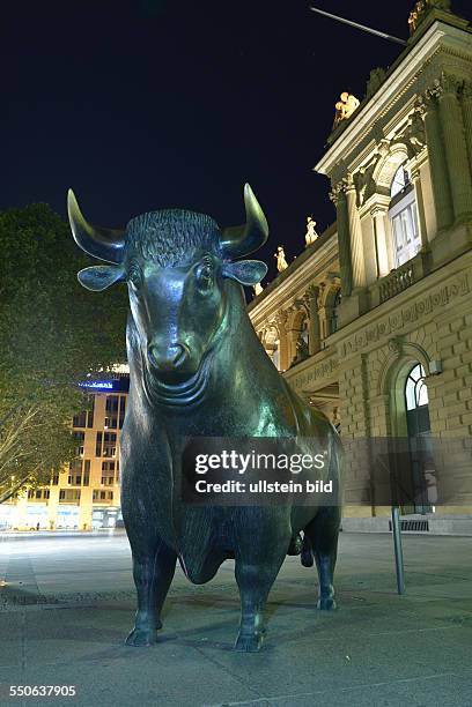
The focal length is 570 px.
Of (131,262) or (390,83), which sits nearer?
(131,262)

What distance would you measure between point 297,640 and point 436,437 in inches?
678

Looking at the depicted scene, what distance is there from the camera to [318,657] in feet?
8.39

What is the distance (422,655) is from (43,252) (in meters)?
13.0

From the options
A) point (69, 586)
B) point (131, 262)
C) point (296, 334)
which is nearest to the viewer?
point (131, 262)

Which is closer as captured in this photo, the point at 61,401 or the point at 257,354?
the point at 257,354

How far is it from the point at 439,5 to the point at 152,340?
2480 cm

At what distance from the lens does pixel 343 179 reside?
27.6 meters

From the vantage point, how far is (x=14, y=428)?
56.1 ft

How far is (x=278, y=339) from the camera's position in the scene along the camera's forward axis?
135ft

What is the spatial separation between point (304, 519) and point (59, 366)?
448 inches

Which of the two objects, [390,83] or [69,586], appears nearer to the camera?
[69,586]

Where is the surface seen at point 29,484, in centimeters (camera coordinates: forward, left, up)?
(3178, 1157, -736)

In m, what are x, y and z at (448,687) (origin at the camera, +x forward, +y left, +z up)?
(2.09, -0.78, -1.23)

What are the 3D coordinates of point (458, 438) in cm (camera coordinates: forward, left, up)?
(1822, -715, -273)

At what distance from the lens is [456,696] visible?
6.54 feet

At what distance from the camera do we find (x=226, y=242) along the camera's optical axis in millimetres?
2791

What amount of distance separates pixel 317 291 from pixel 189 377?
3344 centimetres

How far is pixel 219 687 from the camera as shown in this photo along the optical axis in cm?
211

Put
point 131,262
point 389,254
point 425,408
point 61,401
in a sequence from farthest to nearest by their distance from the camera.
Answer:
point 389,254, point 425,408, point 61,401, point 131,262

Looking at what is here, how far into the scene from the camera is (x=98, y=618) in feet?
12.5

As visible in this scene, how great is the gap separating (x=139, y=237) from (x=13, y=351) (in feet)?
36.4

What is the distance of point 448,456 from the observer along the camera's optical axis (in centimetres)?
1800
